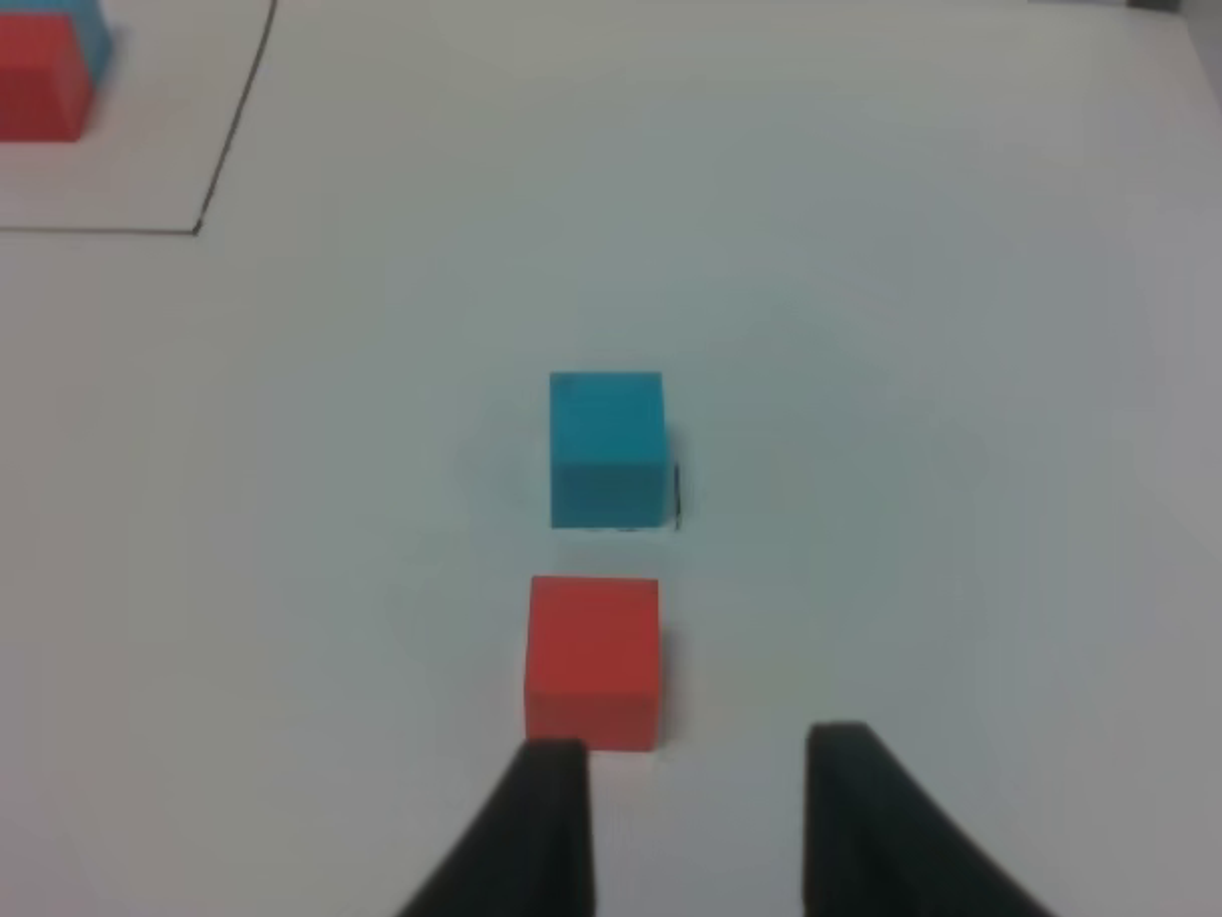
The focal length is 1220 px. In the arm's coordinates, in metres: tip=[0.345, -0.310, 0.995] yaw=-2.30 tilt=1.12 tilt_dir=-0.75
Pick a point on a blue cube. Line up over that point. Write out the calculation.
Blue cube: at (604, 444)
Spot straight below the gripper: below the picture
Error right in the picture ~ 0.002 m
Error up in the picture ~ 0.229 m
Picture right, in the arm's axes = (cos(yaw), sin(yaw)) = (cos(-2.30), sin(-2.30)) = (-0.666, -0.746)
Picture up, in the arm's axes = (-sin(yaw), cos(yaw)) = (0.746, -0.666)
Move = error right * picture right + error up * picture up = 0.002 * (-0.666, -0.746) + 0.229 * (0.746, -0.666) = (0.170, -0.154) m
New position = tip + move = (0.345, -0.310) + (0.170, -0.154) = (0.515, -0.464) m
Length of the move = sqrt(0.170**2 + (-0.154)**2) = 0.229 m
Lined up before the move (within 0.02 m)? 0.229 >= 0.02, so no
